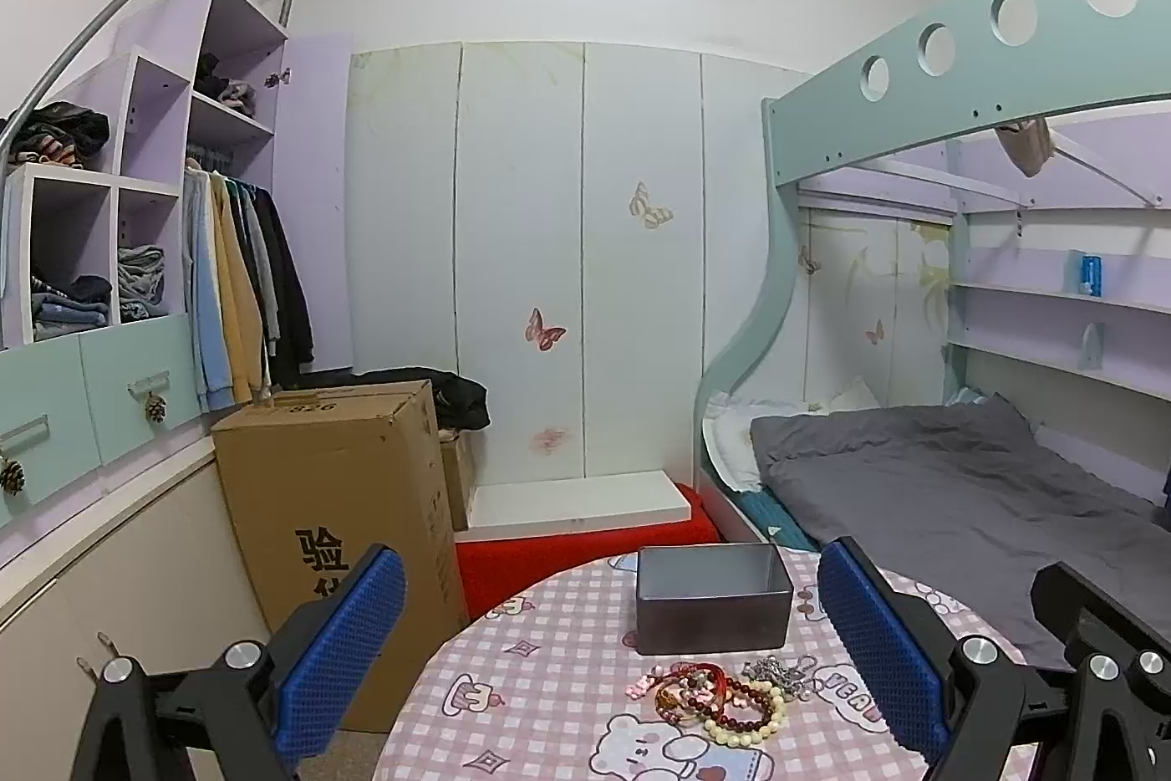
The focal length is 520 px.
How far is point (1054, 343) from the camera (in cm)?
128.2
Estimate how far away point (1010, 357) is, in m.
1.550
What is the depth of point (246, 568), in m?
0.881
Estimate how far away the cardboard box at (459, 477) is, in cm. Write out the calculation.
True size ≈ 27.1 cm
Endpoints: (453, 429), (466, 529)
Size in pixels = √((466 − 453)² + (529 − 429)²) = 101 px
Depth = focal length × true size / size in pixels = 520 × 27.1 / 101 = 139.5 cm
